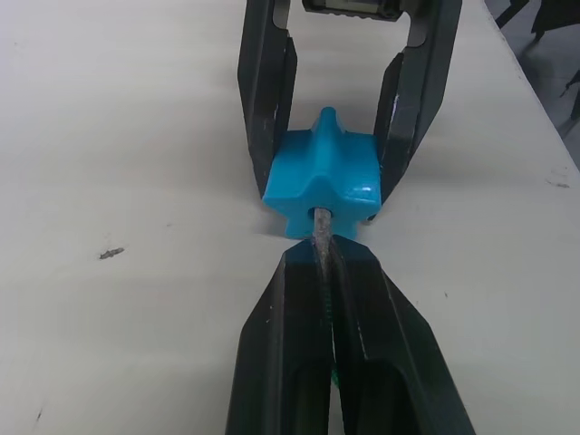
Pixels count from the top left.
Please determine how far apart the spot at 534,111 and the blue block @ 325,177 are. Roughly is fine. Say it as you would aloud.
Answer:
Thirteen centimetres.
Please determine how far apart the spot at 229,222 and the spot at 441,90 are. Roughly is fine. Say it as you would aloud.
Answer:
Eight centimetres.
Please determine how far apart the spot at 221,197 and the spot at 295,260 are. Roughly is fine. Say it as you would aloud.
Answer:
Six centimetres.
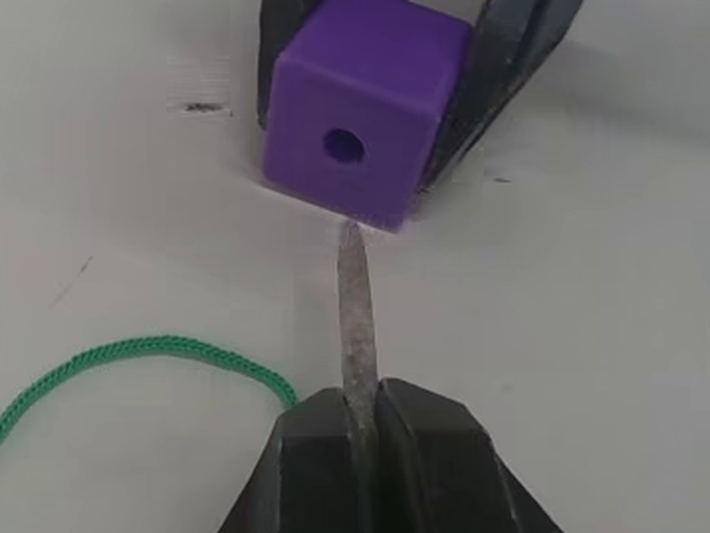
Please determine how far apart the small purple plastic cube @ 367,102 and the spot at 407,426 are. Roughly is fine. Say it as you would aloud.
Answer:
Eight centimetres.
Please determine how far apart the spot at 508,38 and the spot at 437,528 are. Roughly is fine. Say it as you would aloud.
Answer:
Eleven centimetres.
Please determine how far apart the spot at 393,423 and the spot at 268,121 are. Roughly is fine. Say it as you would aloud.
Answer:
Nine centimetres.
